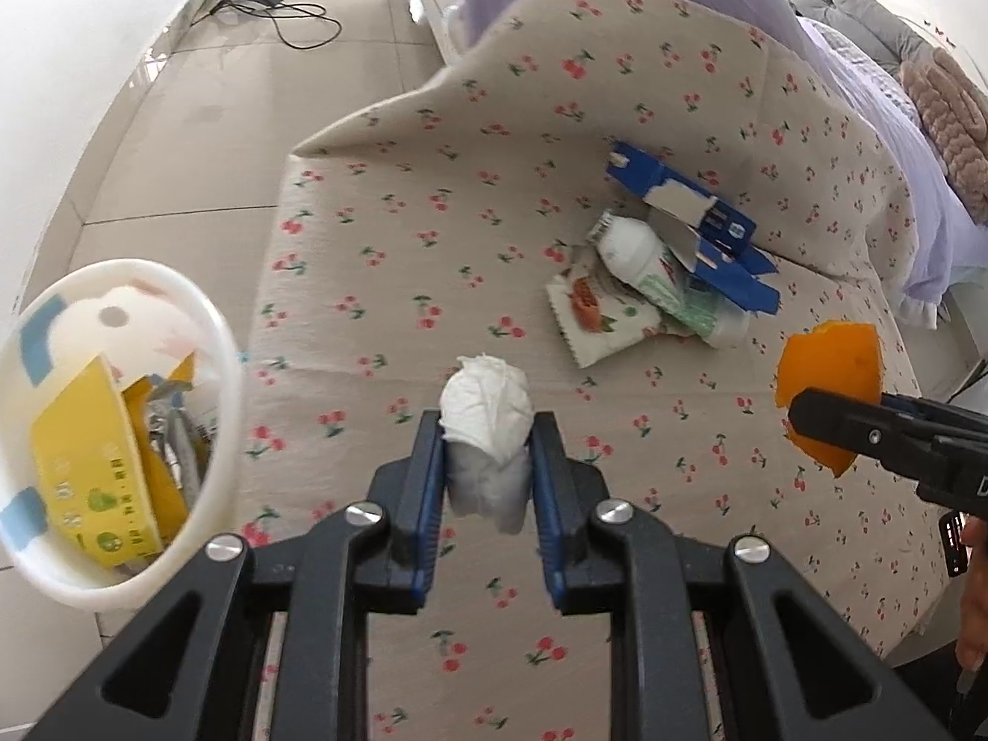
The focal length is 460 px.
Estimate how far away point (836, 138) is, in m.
0.261
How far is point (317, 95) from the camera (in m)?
0.810
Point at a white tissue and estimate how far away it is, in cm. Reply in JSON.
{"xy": [488, 410], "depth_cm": 10.8}
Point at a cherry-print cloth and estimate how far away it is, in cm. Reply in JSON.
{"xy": [429, 214], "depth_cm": 26.0}
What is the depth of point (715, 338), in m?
0.245
